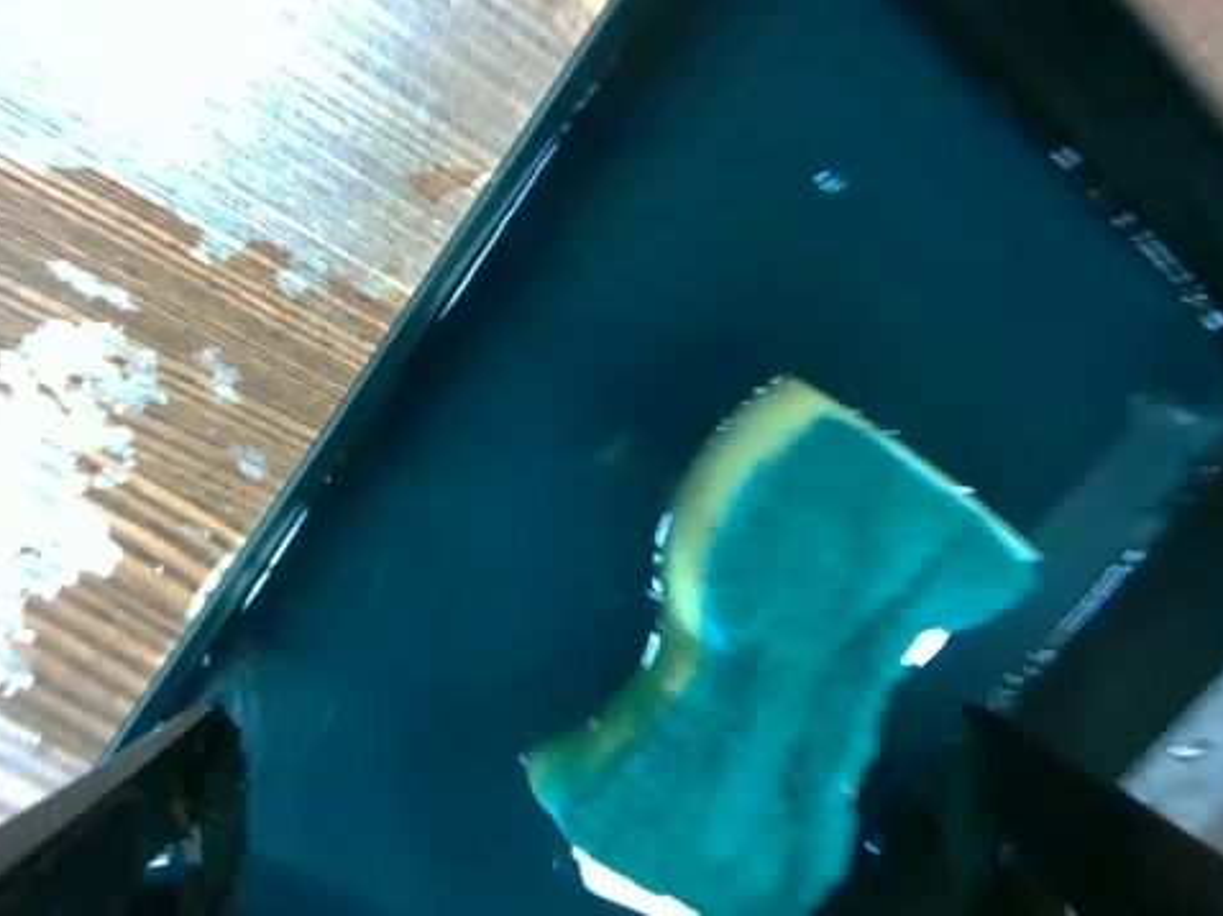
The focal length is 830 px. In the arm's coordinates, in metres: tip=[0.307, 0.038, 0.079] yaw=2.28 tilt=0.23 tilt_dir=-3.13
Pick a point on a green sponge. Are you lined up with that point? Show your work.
Green sponge: pixel (840, 556)
Spot straight below the gripper: (529, 496)
Error right in the image ≈ 0.059 m
Error up in the image ≈ -0.005 m
Image right, in the arm's axes = (cos(yaw), sin(yaw)) = (cos(2.28), sin(2.28)) = (-0.651, 0.759)
Image up, in the arm's axes = (-sin(yaw), cos(yaw)) = (-0.759, -0.651)
Move = error right × image right + error up × image up = 0.059 × (-0.651, 0.759) + (-0.005) × (-0.759, -0.651) = (-0.035, 0.048) m
New position = tip + move = (0.307, 0.038) + (-0.035, 0.048) = (0.272, 0.086) m
Length of the move = √((-0.035)² + 0.048²) = 0.059 m
Lined up (within 0.02 m)? 0.059 ≥ 0.02, so no
